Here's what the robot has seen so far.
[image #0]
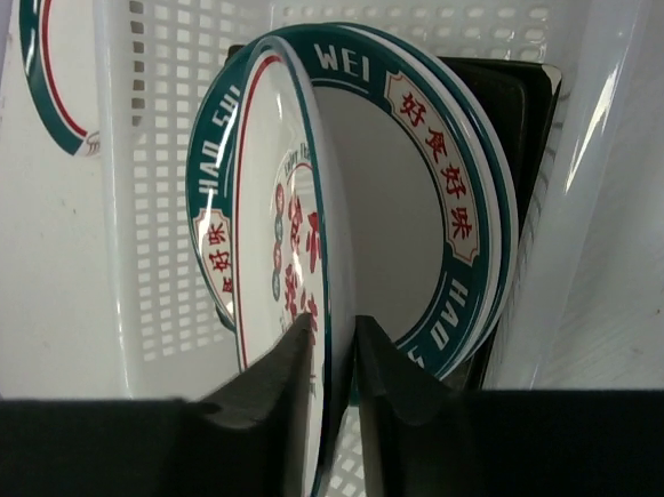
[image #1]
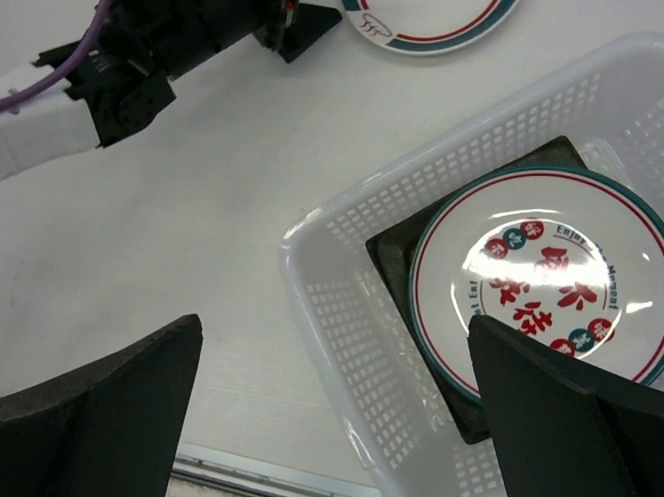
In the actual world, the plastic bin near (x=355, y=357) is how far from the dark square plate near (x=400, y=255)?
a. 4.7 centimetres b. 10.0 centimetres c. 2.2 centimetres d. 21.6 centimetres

b. 10.0 centimetres

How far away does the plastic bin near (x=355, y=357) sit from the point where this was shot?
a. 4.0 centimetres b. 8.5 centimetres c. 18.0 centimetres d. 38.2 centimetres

d. 38.2 centimetres

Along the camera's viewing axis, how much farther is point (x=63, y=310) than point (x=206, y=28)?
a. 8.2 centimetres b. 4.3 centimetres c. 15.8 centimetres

c. 15.8 centimetres

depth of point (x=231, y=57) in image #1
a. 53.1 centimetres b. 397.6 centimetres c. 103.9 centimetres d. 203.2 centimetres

a. 53.1 centimetres

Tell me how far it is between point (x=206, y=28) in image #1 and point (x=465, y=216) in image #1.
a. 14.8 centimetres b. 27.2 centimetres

b. 27.2 centimetres

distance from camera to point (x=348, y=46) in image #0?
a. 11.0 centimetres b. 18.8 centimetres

b. 18.8 centimetres

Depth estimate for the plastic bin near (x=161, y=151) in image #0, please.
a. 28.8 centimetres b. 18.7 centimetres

a. 28.8 centimetres

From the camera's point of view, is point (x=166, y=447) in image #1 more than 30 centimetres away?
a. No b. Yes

a. No

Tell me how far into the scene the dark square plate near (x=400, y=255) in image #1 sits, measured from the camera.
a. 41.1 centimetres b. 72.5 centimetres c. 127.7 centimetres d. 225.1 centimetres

a. 41.1 centimetres

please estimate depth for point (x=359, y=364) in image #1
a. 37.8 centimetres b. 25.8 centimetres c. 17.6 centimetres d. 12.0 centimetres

a. 37.8 centimetres

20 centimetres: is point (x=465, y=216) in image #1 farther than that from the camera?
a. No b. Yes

b. Yes

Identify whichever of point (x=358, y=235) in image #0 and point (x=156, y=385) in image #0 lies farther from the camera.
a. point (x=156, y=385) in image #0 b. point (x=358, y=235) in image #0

a. point (x=156, y=385) in image #0

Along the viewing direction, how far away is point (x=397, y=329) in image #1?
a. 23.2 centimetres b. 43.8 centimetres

b. 43.8 centimetres

